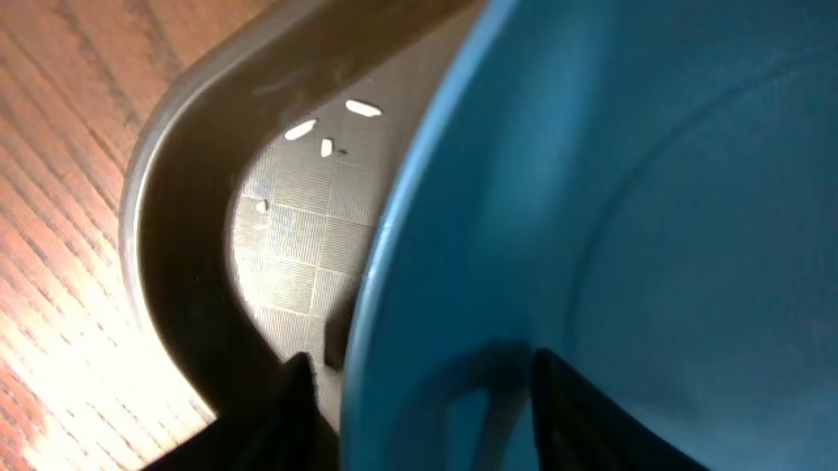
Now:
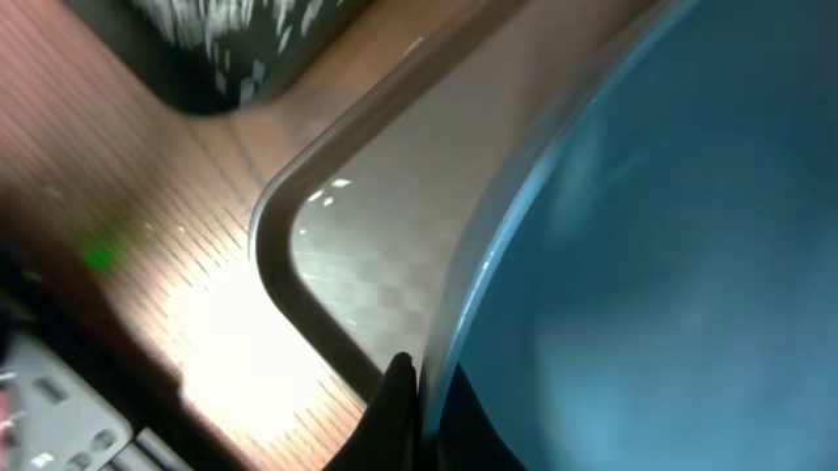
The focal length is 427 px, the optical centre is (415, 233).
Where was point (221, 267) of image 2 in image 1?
[83, 255]
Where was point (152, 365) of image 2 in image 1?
out of view
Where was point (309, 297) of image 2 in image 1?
[264, 340]
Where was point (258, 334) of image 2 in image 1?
[154, 393]
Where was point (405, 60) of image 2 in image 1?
out of view
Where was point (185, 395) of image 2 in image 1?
out of view
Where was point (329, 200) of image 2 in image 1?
[330, 146]
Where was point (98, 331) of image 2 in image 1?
out of view
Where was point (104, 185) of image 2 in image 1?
out of view
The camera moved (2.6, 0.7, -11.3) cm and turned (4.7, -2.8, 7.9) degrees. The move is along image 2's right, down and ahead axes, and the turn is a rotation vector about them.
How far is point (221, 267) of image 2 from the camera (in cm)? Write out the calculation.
Same point in image 1: (83, 255)
Lens distortion: small
Corrected for the turn = (83, 255) rotated by (-4.7, 2.8, -7.9) degrees = (120, 332)
Parallax in x = 120 - 221 = -101 px
Pixels from centre = 120 - 415 = -295 px
Depth = (focal length · move right - pixels from centre · move ahead) / parallax = (427 · 2.6 - (-295) · (-11.3)) / (-101) = (1110.2 - 3333.5) / (-101) = -2223.3 / (-101) = 22.0 cm
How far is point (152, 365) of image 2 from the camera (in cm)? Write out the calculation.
Same point in image 1: out of view, so can't triangulate
Depth ≈ 22.9 cm
